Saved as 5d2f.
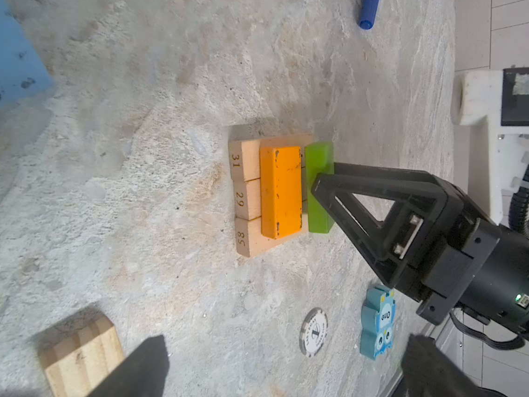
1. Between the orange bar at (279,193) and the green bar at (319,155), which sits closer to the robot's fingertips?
the orange bar
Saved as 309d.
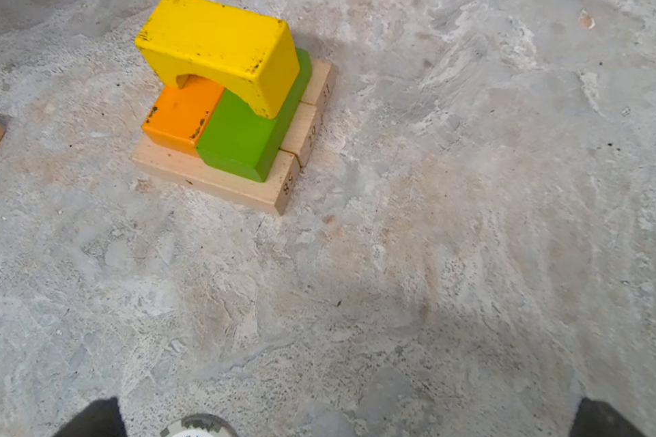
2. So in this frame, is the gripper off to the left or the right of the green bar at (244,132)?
right
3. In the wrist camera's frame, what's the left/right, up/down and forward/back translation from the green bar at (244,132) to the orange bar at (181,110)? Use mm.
left by 30 mm; up by 10 mm; forward by 8 mm
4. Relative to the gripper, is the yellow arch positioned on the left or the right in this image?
left
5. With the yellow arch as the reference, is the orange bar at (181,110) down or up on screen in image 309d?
down
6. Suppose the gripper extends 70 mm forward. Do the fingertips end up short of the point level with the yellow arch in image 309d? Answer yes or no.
yes
